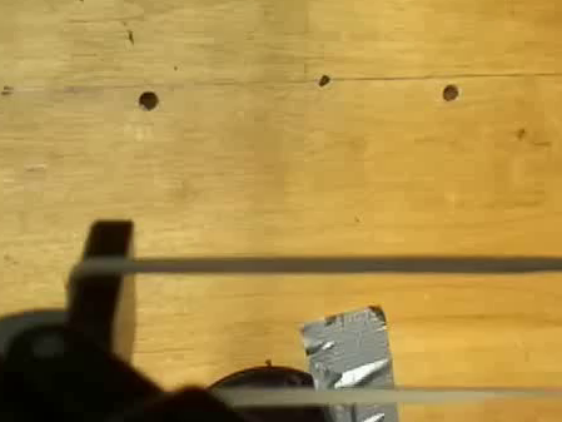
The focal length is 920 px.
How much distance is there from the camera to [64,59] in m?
0.431

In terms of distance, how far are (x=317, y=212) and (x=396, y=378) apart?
11.9cm

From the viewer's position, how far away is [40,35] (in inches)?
16.70

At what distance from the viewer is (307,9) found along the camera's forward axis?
451mm

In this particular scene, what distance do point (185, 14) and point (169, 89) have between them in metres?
0.038

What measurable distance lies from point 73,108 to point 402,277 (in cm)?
20.7

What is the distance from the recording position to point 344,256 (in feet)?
1.672

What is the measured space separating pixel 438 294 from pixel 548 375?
95mm

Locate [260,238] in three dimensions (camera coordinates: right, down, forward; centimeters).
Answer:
(-1.1, 1.4, 49.3)

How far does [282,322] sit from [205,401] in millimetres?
418

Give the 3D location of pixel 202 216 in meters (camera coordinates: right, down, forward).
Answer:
(-0.042, 0.002, 0.480)

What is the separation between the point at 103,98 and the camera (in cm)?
44.3

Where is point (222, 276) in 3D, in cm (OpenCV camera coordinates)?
(-3.2, 3.5, 49.7)

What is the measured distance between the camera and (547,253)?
21.28 inches

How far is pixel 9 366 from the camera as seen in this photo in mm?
112

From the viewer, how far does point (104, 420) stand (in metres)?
0.097

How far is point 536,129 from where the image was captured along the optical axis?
0.508 m

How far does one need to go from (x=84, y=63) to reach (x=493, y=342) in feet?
0.948
